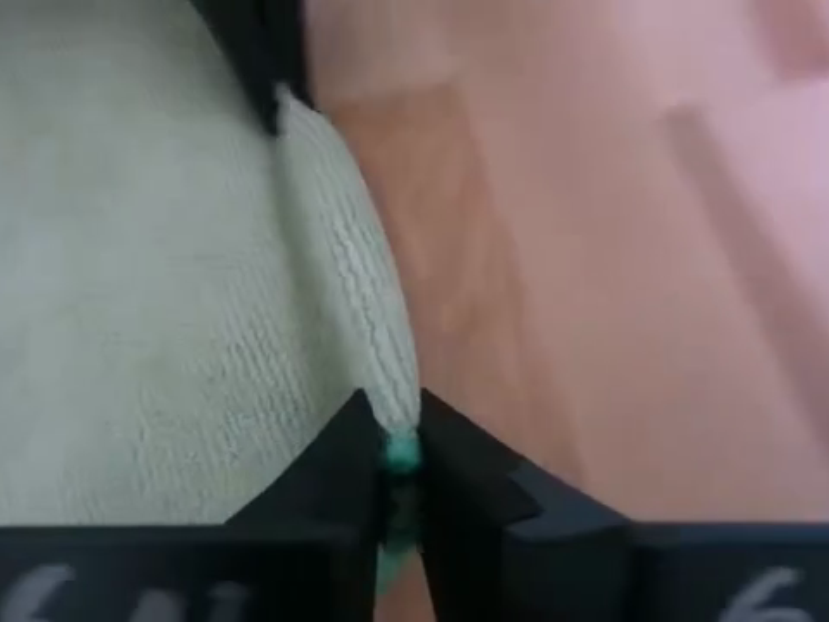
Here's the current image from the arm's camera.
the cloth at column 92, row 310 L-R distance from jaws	2.8 inches left
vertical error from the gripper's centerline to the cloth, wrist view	0.4 inches up
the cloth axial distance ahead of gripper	1.4 inches
